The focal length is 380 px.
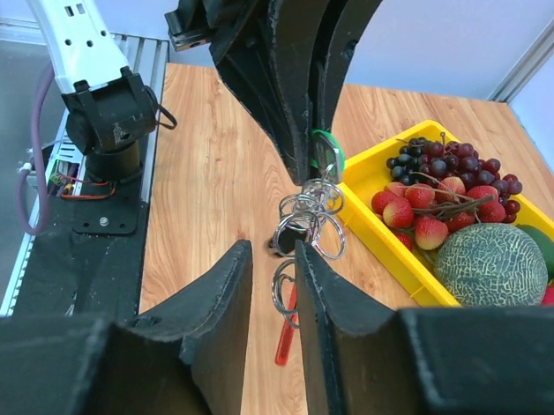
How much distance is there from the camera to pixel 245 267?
5.03 inches

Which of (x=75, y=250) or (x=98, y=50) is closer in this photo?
(x=98, y=50)

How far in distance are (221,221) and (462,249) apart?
0.956ft

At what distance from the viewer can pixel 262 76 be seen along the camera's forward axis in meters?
0.18

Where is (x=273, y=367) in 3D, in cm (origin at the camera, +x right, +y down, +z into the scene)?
(-0.3, 17.1, 40.3)

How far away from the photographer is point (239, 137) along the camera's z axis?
587 mm

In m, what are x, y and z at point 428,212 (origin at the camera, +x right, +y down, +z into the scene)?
(0.194, 0.007, 0.484)

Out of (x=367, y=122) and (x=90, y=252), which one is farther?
(x=367, y=122)

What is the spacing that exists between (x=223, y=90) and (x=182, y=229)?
0.28m

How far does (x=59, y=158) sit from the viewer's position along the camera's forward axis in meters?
0.49

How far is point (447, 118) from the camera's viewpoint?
73.2 centimetres

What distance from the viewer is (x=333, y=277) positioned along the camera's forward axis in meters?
0.10

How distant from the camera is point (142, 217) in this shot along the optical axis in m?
0.47

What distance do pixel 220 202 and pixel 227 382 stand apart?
1.406 ft

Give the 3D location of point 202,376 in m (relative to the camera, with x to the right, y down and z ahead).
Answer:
(-0.012, 0.028, 0.062)

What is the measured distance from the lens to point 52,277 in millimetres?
403

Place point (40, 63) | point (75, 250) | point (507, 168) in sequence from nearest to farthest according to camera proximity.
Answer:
point (75, 250)
point (40, 63)
point (507, 168)

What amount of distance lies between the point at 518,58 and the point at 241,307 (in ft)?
2.94

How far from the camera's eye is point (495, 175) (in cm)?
51.9

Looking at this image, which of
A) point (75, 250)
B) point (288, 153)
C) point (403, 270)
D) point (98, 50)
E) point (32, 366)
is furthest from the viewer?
point (403, 270)

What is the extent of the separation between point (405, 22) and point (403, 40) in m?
0.04

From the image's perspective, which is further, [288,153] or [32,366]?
[288,153]

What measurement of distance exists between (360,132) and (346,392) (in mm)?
627
